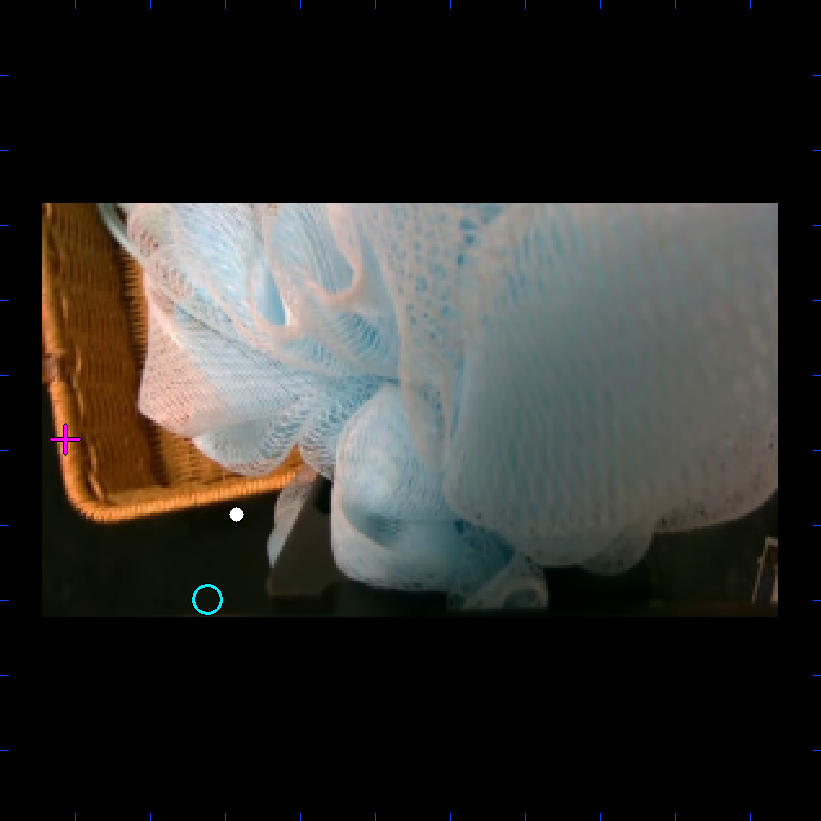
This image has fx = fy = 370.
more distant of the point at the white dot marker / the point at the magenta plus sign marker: the point at the white dot marker
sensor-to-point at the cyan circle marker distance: 27.1cm
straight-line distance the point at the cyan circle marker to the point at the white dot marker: 6.4cm
